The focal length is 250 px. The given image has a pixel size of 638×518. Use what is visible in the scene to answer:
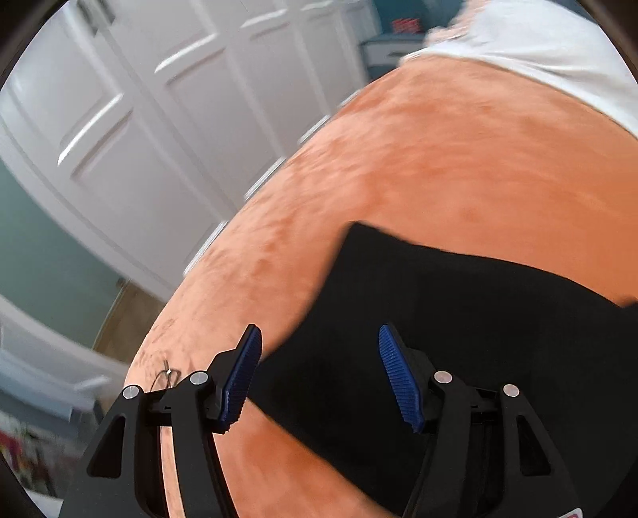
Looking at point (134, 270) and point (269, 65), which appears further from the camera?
point (269, 65)

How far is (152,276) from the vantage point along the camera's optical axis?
69.5 cm

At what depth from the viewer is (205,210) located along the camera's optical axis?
0.799m

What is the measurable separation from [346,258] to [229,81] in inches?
33.27

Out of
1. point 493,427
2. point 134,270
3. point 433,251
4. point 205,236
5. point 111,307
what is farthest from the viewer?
point 111,307

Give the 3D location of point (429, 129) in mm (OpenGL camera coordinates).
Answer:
(154, 197, -288)

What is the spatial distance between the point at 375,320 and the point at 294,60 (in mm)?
1142

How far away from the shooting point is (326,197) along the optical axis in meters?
0.264

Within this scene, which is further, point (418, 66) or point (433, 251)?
point (418, 66)

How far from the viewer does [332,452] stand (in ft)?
0.436

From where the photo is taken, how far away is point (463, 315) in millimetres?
151

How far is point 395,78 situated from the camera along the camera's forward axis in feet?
1.401

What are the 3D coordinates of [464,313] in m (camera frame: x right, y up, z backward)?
(0.101, -0.033, -0.151)

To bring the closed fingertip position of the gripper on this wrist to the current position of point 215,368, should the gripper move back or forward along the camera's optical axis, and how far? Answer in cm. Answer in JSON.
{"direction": "back", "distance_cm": 4.8}

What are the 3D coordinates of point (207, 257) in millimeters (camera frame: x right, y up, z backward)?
(-138, 13, -277)

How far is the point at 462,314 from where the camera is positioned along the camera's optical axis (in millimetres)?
151

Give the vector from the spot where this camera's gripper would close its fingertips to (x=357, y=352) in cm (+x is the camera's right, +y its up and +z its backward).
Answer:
(2.6, -2.6, -3.6)

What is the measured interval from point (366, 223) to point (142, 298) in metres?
1.287

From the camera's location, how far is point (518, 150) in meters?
0.228

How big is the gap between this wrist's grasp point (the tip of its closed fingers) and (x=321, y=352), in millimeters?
53

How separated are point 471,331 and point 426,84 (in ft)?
1.667

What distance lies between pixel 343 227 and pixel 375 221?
0.032 m

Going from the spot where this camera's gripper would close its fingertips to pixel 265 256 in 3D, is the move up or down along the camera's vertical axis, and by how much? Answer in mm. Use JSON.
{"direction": "up", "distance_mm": 46}

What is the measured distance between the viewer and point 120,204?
523 mm

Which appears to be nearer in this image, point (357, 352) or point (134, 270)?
point (357, 352)

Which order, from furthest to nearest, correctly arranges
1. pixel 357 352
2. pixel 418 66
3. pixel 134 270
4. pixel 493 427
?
pixel 134 270
pixel 418 66
pixel 357 352
pixel 493 427

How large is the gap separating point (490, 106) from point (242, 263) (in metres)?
0.487
